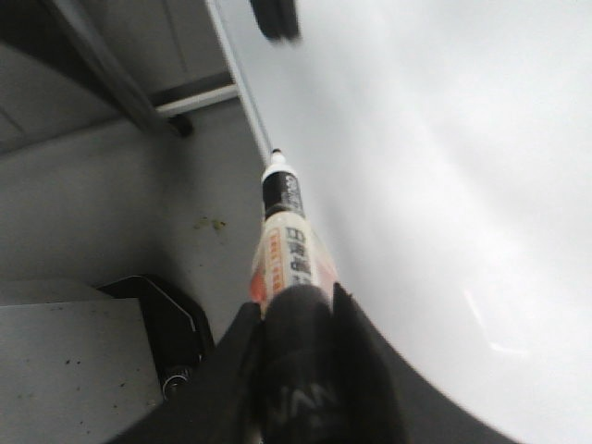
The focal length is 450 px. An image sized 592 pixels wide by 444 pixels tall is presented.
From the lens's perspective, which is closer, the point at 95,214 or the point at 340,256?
the point at 340,256

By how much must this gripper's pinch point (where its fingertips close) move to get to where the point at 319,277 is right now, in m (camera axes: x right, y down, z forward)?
(0.004, -0.014, 0.007)

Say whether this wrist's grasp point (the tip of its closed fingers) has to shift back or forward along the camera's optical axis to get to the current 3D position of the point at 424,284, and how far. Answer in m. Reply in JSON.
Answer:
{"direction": "forward", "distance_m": 0.200}

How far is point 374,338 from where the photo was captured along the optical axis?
0.088m

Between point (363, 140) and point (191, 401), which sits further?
point (363, 140)

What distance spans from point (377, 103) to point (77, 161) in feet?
3.370

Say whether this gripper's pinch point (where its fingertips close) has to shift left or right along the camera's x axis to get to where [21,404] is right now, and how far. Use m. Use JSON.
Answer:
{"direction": "left", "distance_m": 0.312}

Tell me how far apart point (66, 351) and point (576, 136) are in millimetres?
638

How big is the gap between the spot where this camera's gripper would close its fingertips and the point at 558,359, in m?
0.223

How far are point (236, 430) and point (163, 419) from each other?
0.012m

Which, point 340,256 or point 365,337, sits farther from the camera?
point 340,256

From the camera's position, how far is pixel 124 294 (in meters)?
0.916

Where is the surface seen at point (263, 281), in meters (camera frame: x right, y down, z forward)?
(-0.008, 0.019, 0.124)

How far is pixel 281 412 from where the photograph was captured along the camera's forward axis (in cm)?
6.8

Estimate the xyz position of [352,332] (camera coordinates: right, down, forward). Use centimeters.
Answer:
(1.2, 2.4, 9.2)

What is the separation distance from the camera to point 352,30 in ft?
1.203

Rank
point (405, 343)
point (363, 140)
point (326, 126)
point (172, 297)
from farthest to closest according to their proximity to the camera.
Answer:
point (172, 297) → point (326, 126) → point (363, 140) → point (405, 343)

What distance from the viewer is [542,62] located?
296mm

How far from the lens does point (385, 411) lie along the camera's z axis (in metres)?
0.068

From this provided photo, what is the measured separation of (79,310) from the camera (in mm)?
687

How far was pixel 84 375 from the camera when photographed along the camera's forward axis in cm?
64.0

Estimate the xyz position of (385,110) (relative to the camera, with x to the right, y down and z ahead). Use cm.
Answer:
(7.1, -7.8, 35.2)

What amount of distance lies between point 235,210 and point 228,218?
0.086ft

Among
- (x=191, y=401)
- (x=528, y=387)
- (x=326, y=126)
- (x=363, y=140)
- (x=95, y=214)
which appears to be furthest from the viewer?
(x=95, y=214)

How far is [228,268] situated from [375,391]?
102.8 centimetres

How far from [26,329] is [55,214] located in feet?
2.035

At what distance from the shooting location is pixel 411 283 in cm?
32.1
